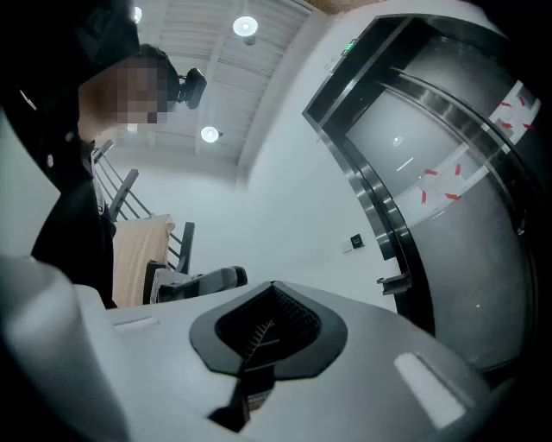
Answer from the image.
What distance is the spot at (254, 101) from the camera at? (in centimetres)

365.6 centimetres

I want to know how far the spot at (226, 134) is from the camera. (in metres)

4.556 metres

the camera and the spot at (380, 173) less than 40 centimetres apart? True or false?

false

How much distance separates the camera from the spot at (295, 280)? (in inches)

58.9 inches

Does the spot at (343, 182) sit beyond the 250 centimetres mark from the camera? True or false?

false

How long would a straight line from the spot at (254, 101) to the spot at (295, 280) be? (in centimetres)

549.3 centimetres

